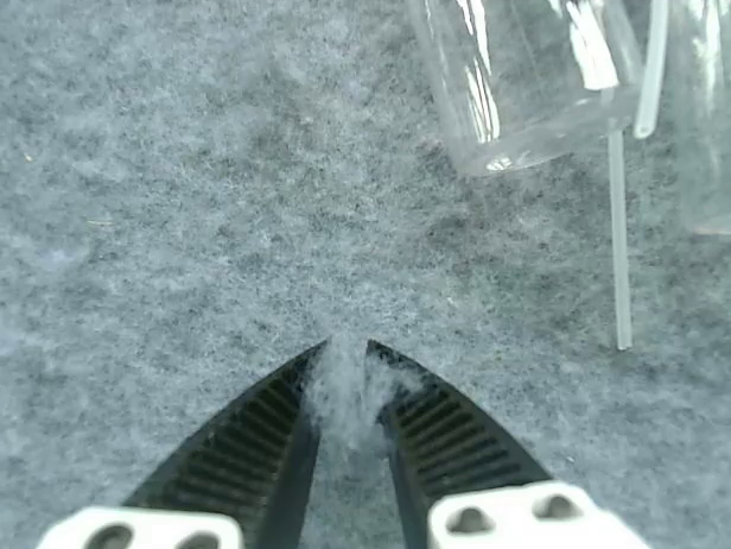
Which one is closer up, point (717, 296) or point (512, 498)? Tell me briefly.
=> Closer: point (512, 498)
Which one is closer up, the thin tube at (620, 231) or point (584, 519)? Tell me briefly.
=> Closer: point (584, 519)
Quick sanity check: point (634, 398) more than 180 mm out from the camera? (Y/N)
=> N.
